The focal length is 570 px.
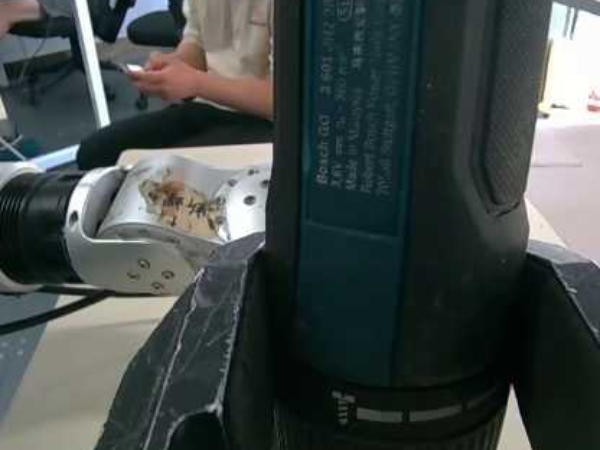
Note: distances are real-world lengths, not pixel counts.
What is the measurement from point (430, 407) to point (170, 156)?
224 mm

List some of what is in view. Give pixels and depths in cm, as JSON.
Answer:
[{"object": "seated person", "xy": [218, 5], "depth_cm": 120.1}]

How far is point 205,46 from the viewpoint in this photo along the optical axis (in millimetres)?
1294

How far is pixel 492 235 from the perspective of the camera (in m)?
0.070

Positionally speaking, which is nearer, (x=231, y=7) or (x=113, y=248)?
(x=113, y=248)

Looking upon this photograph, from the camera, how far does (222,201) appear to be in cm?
26.4

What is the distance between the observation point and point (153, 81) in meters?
1.057

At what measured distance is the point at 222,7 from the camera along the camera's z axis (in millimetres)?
1194

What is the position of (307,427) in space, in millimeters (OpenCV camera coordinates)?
(1, 29, 86)

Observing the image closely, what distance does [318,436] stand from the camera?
0.280 ft

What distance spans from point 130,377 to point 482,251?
0.144ft

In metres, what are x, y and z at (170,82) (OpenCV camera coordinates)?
(-0.237, -0.266, 1.070)

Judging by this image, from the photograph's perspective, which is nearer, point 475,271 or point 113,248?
point 475,271

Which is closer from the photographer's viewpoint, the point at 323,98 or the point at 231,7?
the point at 323,98

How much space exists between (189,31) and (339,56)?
1.352m

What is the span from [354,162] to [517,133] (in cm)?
2.0

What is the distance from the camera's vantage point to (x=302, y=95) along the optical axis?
0.225ft

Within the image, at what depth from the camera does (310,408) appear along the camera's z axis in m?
0.084
